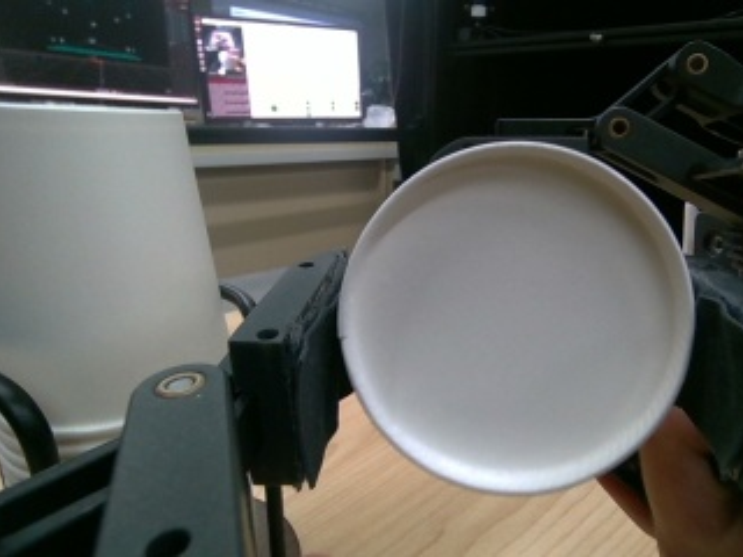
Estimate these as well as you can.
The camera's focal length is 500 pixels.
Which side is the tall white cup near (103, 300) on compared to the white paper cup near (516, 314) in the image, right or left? left
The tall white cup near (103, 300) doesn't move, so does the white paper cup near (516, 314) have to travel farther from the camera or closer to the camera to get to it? farther
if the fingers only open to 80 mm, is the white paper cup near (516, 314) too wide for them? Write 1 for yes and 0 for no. 0
